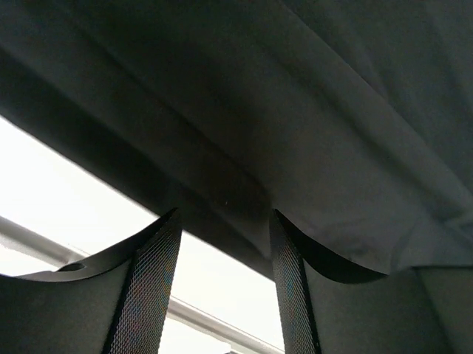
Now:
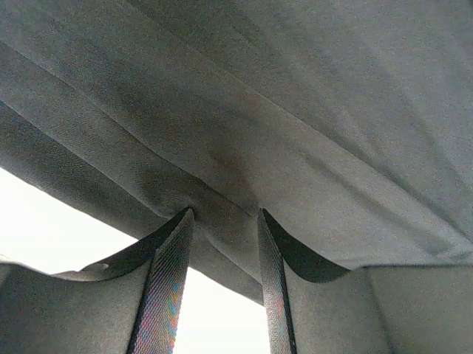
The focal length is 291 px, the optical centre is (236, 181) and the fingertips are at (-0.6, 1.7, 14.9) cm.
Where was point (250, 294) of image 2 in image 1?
[257, 266]
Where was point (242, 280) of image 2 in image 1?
[245, 250]
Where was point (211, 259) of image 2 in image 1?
[211, 226]
